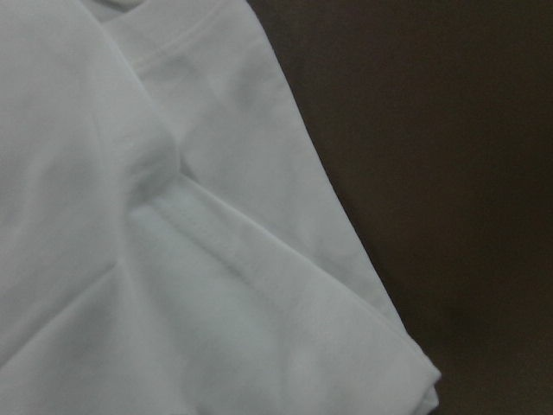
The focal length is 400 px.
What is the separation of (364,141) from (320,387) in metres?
0.101

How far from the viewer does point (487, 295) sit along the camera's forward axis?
0.529 feet

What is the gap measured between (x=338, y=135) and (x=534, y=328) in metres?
0.111

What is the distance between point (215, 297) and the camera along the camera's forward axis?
161mm

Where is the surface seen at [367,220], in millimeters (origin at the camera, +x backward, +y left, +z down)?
(-164, -37, 6)

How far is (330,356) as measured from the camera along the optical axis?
6.26 inches

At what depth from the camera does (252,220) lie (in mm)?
164

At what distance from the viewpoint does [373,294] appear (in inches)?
6.34

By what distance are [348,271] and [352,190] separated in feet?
0.109

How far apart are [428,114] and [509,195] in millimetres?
47

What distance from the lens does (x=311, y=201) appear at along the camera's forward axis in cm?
16.4

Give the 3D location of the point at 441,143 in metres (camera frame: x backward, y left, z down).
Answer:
(-0.166, -0.068, -0.026)

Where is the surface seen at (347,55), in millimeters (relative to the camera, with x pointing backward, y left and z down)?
(-170, -30, -64)

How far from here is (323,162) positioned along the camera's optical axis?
0.545ft

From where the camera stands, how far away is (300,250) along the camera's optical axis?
0.534 feet

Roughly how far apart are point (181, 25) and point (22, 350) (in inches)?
5.81

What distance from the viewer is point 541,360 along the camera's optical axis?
0.523 feet
